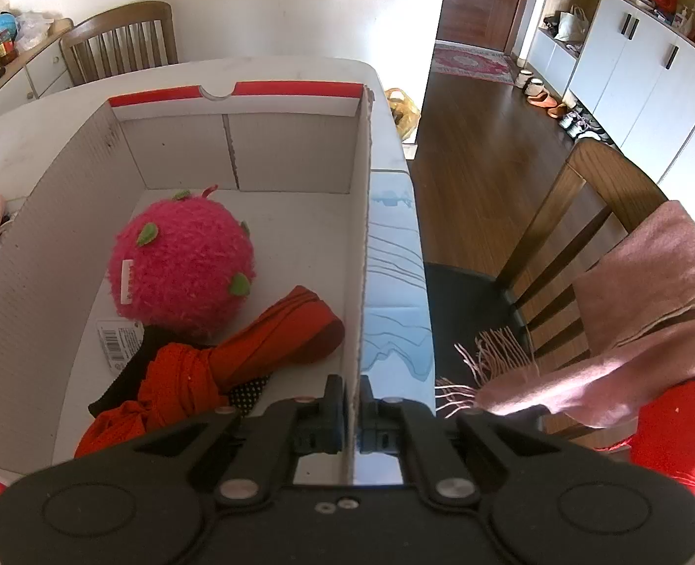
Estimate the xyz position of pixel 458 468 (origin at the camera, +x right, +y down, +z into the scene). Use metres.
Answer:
(0.021, 0.035, 0.061)

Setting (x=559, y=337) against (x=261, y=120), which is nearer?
(x=261, y=120)

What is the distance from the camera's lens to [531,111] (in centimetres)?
193.5

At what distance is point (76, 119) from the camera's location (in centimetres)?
40.6

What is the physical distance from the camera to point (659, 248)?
1.078ft

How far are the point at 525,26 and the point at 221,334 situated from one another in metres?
3.09

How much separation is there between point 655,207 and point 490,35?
2802mm

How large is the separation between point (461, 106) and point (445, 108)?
4.49 inches

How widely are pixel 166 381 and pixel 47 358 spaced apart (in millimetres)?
103

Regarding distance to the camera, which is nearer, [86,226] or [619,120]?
[86,226]

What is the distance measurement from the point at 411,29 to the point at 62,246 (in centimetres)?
122.5

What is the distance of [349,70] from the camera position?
46.3cm

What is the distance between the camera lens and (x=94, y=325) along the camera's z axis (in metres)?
0.23

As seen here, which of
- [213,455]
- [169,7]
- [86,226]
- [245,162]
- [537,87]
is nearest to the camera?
[213,455]

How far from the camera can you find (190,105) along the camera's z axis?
0.781 feet

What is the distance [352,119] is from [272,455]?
24.4 centimetres

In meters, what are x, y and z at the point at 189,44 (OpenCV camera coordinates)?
(-0.535, -0.823, 0.984)

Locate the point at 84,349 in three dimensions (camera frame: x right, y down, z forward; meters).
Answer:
(-0.190, 0.046, 0.214)

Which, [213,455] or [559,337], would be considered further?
[559,337]

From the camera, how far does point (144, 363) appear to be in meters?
0.19

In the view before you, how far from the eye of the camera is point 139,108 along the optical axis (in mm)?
233

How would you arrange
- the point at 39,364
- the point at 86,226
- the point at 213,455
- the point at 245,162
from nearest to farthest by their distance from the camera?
the point at 213,455
the point at 39,364
the point at 86,226
the point at 245,162

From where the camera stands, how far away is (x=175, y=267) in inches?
7.31
